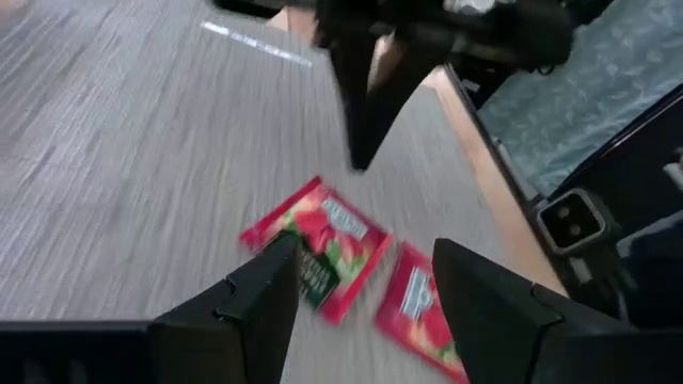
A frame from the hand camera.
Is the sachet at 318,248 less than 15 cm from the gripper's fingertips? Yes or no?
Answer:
yes
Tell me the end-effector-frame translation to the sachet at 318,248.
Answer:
2.5 cm to the left, then 4.0 cm down, then 7.8 cm forward
